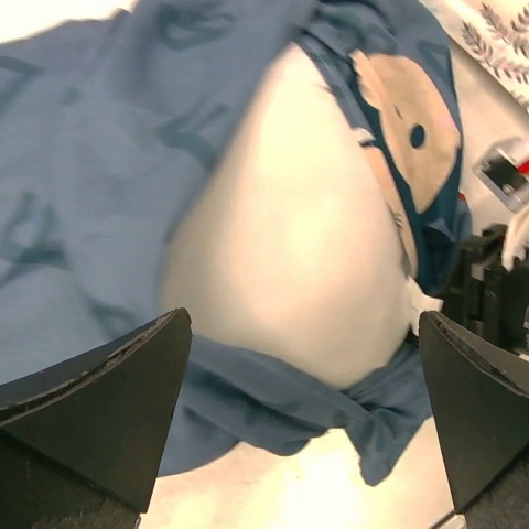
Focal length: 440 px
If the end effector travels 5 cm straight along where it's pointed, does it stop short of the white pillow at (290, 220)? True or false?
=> True
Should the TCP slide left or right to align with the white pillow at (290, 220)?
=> Left
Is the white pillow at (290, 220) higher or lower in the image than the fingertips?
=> Higher
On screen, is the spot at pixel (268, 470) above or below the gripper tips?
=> Below
